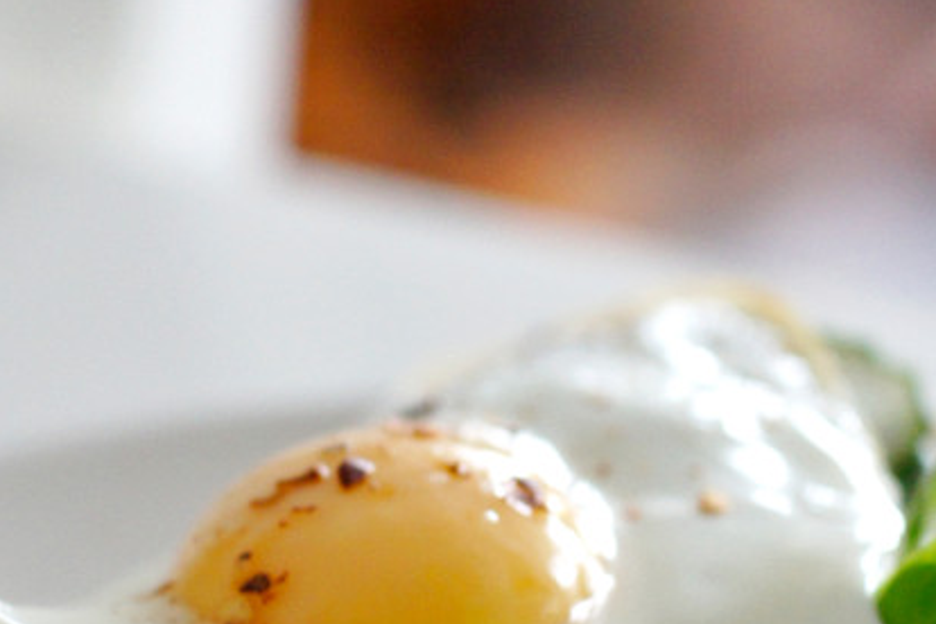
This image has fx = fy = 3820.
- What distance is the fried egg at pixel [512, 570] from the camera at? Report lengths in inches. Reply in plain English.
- Close to 13.8 inches.
